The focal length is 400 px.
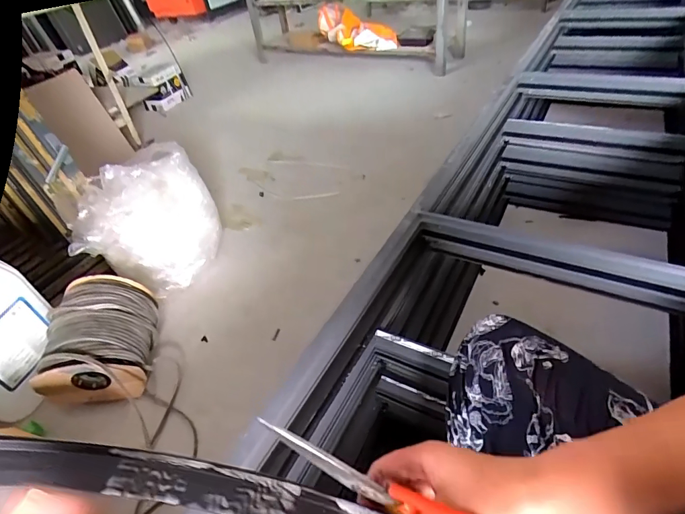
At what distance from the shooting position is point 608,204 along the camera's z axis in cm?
136.5

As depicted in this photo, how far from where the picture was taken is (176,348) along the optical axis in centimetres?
125.3

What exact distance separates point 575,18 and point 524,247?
1.640 metres

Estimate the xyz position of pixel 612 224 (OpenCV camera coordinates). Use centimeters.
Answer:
(92.4, -11.2, 138.6)

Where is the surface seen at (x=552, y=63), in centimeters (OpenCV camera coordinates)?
(91.9, -84.5, 176.7)

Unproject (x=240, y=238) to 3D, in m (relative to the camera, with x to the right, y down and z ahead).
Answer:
(-0.397, -0.072, 1.569)

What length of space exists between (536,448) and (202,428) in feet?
2.882

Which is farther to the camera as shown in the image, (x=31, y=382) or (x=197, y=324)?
(x=197, y=324)

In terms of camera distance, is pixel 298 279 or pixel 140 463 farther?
pixel 298 279

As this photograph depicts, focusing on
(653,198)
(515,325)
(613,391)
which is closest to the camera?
(613,391)

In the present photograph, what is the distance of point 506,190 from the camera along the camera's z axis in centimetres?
150.6

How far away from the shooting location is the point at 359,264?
1.425m

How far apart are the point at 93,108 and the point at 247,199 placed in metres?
1.171

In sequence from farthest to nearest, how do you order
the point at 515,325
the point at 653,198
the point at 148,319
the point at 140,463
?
the point at 653,198 → the point at 148,319 → the point at 515,325 → the point at 140,463

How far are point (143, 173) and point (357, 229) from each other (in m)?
0.870

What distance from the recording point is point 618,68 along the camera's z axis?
1.772 metres

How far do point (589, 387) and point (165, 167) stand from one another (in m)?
1.262

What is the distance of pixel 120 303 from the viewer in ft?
3.640

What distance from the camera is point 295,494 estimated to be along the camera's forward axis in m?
0.290

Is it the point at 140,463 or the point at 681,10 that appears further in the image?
the point at 681,10

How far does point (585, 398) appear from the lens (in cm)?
44.4

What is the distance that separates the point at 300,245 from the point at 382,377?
735 mm

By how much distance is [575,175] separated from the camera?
53.39 inches
